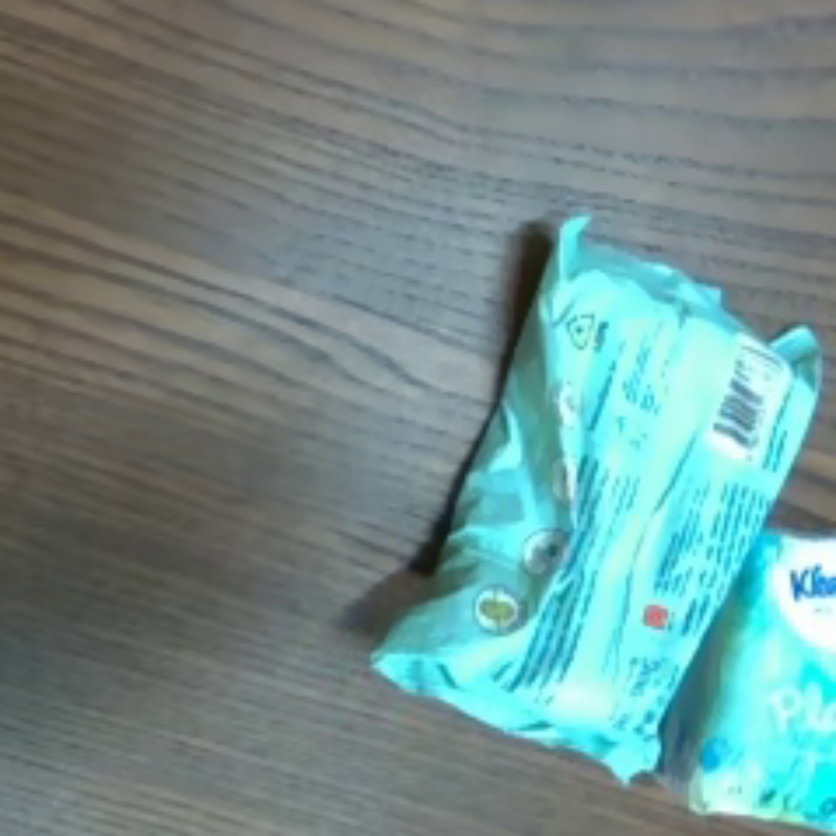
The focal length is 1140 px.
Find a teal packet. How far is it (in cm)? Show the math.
Location: (652, 414)
Edges: (507, 733), (702, 287)
Apparent span = sqrt((702 - 507)**2 + (733 - 287)**2) = 487 px
True span ~ 12.0 cm
Depth = focal length * true span / apparent span = 1140 * 12.0 / 487 = 28.1 cm
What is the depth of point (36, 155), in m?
0.276
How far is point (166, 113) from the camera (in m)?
0.277
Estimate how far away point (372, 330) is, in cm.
28.9
